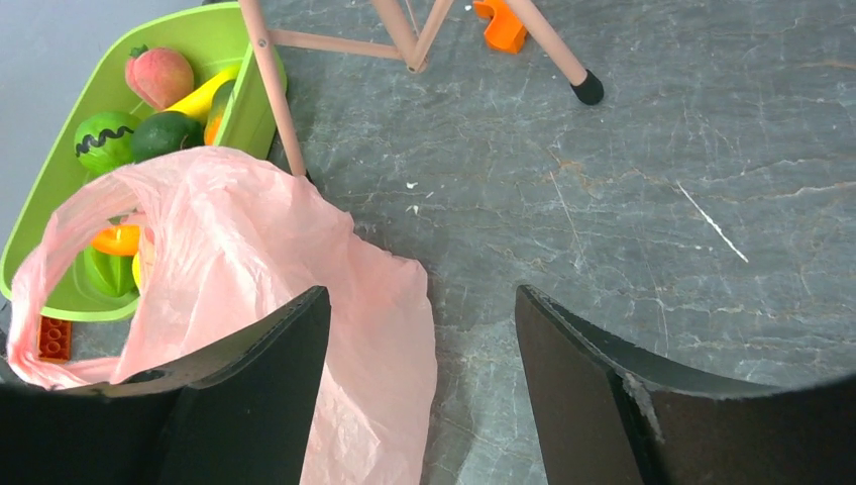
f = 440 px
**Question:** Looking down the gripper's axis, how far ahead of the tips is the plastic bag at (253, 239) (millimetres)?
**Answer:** 72

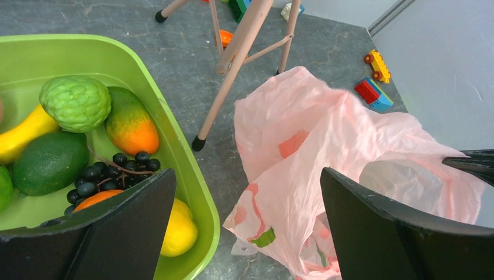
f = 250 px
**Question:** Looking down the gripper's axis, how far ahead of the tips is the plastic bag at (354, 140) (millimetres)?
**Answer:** 51

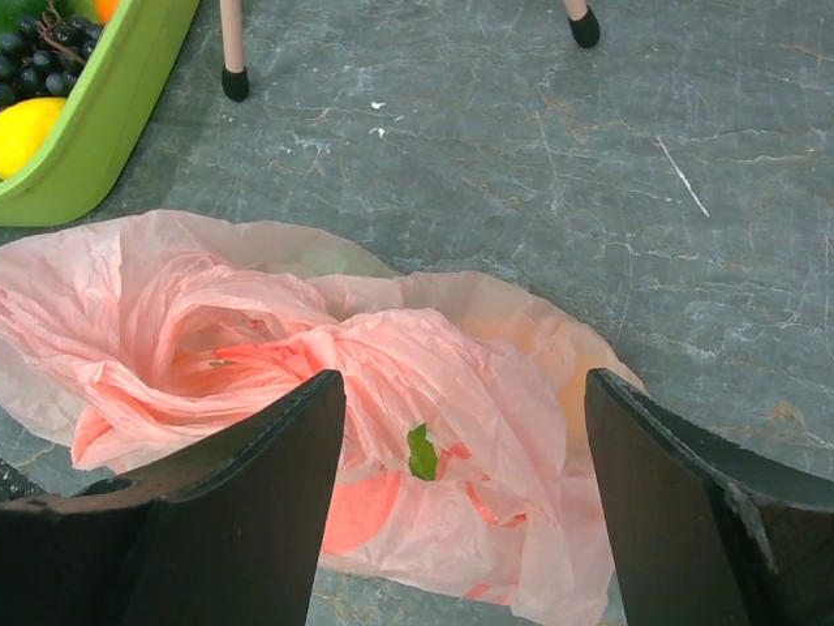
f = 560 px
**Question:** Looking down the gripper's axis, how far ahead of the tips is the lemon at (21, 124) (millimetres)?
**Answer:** 255

